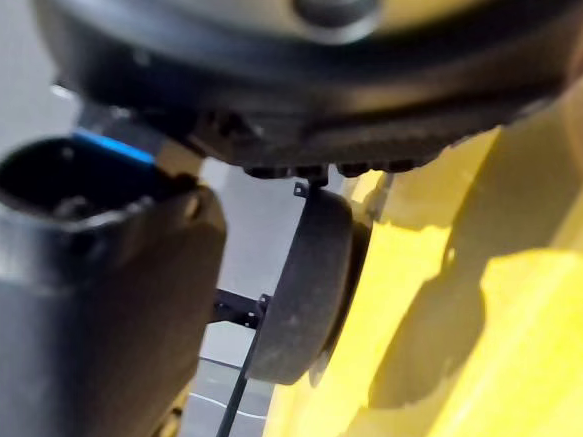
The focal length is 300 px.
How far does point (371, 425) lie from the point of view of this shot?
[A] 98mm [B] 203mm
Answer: A
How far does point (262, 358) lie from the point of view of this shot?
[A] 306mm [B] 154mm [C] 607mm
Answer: B
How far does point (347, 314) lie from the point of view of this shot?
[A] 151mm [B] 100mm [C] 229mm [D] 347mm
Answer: A
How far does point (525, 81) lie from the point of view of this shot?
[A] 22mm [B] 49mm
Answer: B
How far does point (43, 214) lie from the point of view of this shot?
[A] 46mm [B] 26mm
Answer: A
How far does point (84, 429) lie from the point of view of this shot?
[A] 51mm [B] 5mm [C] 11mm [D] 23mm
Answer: A
